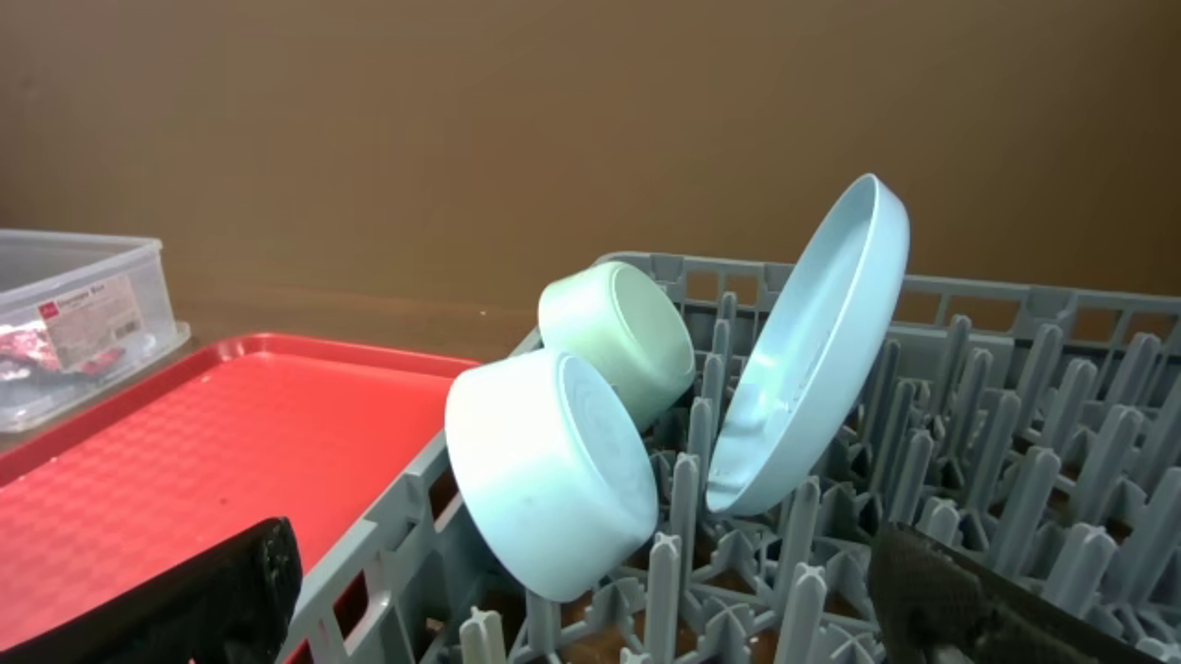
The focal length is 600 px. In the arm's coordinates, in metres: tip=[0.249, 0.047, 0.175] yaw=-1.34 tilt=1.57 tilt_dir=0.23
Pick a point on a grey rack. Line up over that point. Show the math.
Grey rack: at (1006, 445)
Going straight down, the gripper lands: below the image
Gap right in the image ≈ 0.230 m
Gap up in the image ≈ 0.200 m
Image right, in the arm's axes = (cos(yaw), sin(yaw)) = (cos(-1.34), sin(-1.34)) = (0.229, -0.973)
Image up, in the arm's axes = (-sin(yaw), cos(yaw)) = (0.973, 0.229)
Move = gap right × image right + gap up × image up = 0.230 × (0.229, -0.973) + 0.200 × (0.973, 0.229) = (0.247, -0.178) m
Target = tip + move = (0.249, 0.047) + (0.247, -0.178) = (0.496, -0.131) m
Length of the move = √(0.247² + (-0.178)²) = 0.304 m
Lined up already (within 0.02 m)? 0.304 ≥ 0.02, so no
